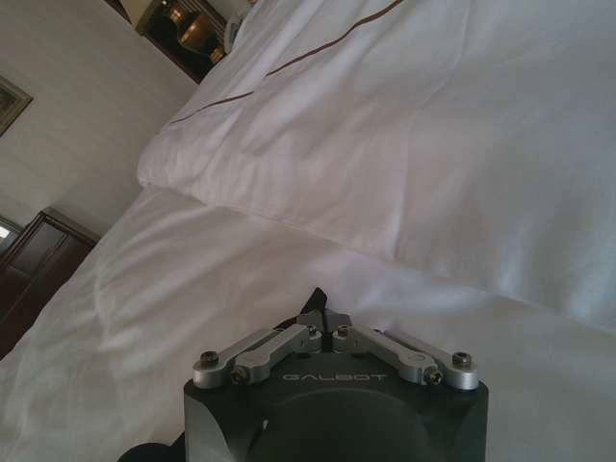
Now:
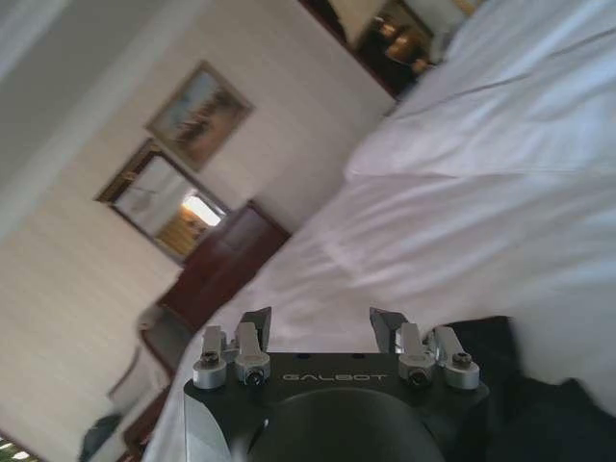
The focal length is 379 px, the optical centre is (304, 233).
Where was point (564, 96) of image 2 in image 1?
[268, 127]
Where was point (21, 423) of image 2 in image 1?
out of view
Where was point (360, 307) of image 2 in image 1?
[92, 389]
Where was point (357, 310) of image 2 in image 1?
[88, 393]
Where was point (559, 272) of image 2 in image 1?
hidden
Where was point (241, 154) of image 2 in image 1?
[22, 157]
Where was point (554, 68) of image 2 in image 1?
[266, 91]
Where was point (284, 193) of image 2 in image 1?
[90, 199]
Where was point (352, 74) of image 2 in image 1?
[153, 61]
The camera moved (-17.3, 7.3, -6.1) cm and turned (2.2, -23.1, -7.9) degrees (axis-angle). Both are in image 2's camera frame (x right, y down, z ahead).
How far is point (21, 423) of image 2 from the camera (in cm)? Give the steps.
Same point in image 1: out of view, so can't triangulate
Estimated depth ≈ 355.2 cm
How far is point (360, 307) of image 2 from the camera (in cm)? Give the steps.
Same point in image 1: (92, 389)
Lens distortion: small
Without the rotation = (92, 389) rotated by (-2.2, 23.1, 7.9) degrees = (244, 367)
Shift in x = 244 - 360 = -116 px
Pixels from centre = 244 - 304 = -60 px
Depth = (focal length * move right - pixels from centre * move ahead) / shift = (379 * (-17.3) - (-60) * (-6.1)) / (-116) = (-6556.7 - 366) / (-116) = -6922.7 / (-116) = 59.7 cm
